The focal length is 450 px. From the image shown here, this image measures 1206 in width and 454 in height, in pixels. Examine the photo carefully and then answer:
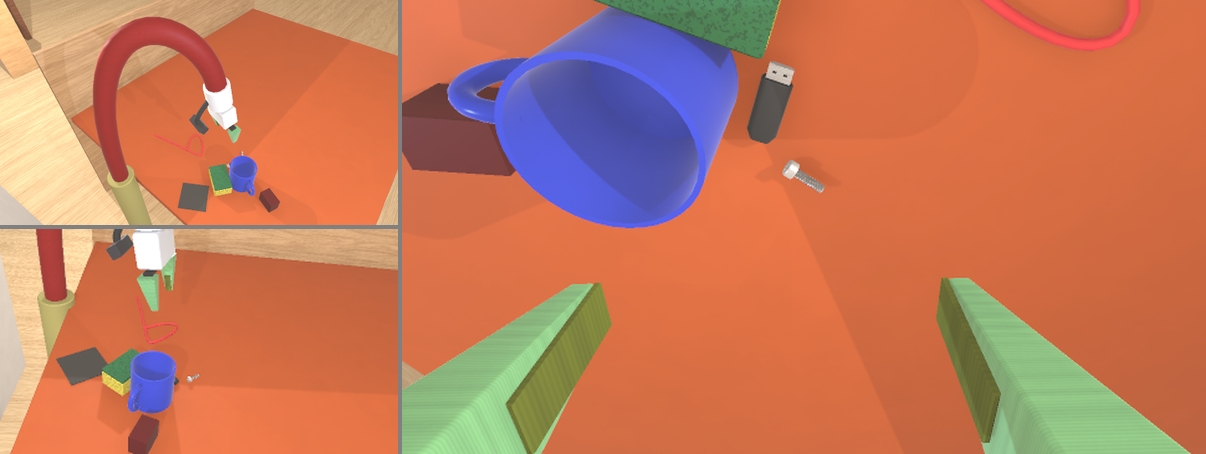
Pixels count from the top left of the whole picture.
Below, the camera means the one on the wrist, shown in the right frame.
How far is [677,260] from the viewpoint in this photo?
1.160ft

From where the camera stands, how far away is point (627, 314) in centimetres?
40.0

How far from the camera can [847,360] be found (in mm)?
432

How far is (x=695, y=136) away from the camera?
0.184 metres

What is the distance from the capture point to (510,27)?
24.3 cm

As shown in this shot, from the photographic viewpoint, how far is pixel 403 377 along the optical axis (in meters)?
1.696

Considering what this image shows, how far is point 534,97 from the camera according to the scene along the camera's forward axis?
204mm

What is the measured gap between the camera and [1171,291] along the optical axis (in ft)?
1.154

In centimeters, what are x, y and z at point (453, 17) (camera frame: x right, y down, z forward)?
(-18.6, -11.2, 24.2)

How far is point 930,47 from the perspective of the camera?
23.7 cm

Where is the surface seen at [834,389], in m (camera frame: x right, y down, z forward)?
(0.032, 0.164, 0.465)

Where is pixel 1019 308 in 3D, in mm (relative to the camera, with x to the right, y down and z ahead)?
(183, 68, 373)

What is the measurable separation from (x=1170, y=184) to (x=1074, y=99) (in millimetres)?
105

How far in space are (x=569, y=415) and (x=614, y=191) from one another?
1.305ft
